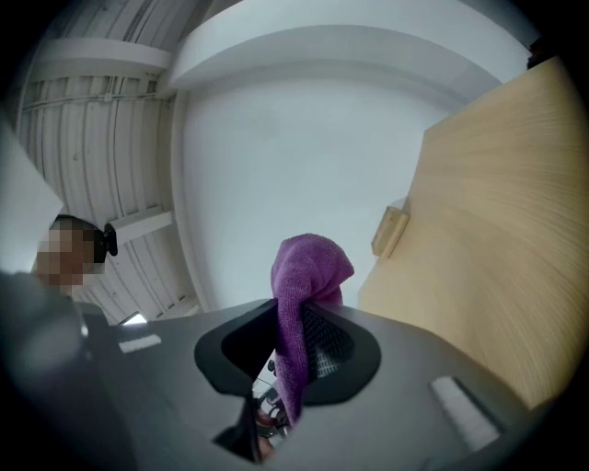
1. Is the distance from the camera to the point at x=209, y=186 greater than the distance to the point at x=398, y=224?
Yes
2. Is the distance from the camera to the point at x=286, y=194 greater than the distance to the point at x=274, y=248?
No
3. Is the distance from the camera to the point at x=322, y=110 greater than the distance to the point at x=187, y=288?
No
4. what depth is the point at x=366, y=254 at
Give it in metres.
Approximately 0.706 meters
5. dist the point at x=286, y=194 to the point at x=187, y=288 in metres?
Approximately 2.116 meters
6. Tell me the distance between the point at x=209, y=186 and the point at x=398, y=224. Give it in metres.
Approximately 1.212 meters
